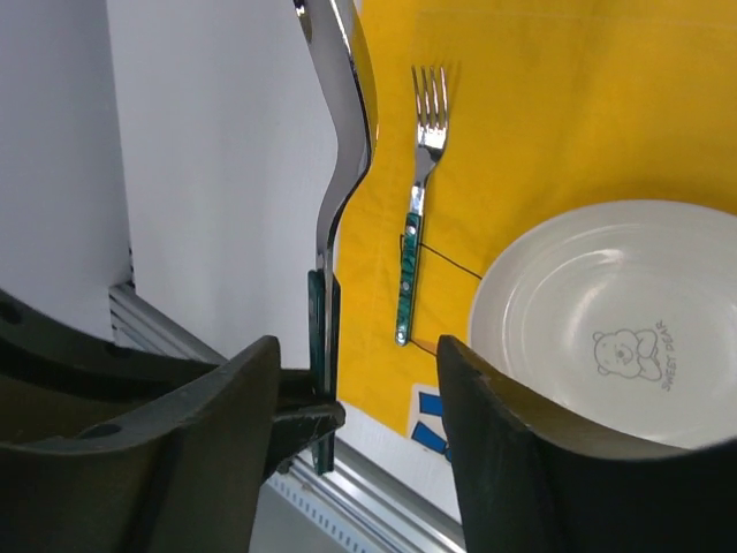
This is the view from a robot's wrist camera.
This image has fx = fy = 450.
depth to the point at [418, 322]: 37.0 centimetres
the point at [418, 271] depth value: 35.4 centimetres
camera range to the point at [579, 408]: 30.6 centimetres
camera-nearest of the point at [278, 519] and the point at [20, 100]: The point at [20, 100]
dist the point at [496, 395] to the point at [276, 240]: 37.2 centimetres
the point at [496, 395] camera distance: 9.3 centimetres
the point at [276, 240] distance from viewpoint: 44.1 centimetres
